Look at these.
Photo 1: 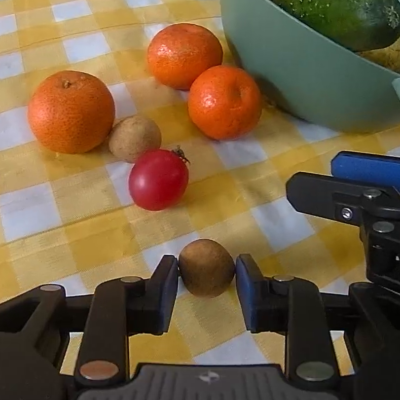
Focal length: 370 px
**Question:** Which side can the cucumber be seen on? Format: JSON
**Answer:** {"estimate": "right"}

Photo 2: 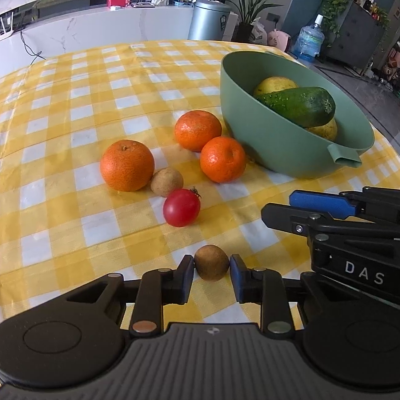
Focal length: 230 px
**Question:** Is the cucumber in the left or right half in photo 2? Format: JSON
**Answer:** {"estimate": "right"}

